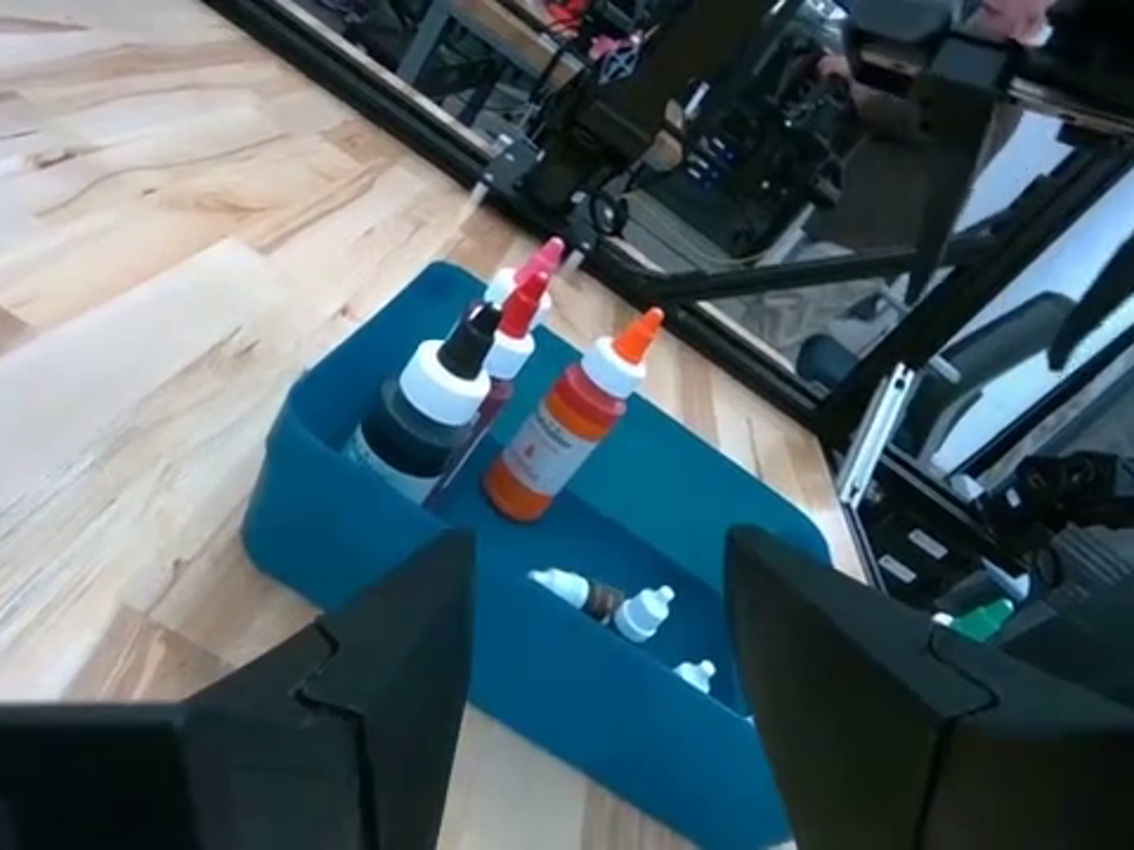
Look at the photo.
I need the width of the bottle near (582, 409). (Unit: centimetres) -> Around 3.0 centimetres.
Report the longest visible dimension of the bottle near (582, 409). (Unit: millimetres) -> Around 123 millimetres.
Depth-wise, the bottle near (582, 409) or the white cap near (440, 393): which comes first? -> The white cap.
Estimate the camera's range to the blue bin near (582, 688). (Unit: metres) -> Around 0.265 metres.
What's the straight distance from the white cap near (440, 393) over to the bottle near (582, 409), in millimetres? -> Around 109 millimetres.
